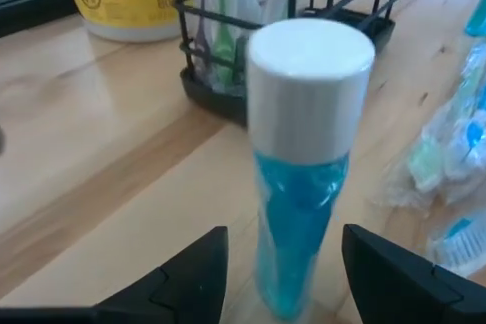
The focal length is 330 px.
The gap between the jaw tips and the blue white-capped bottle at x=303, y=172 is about 5.2 centimeters.
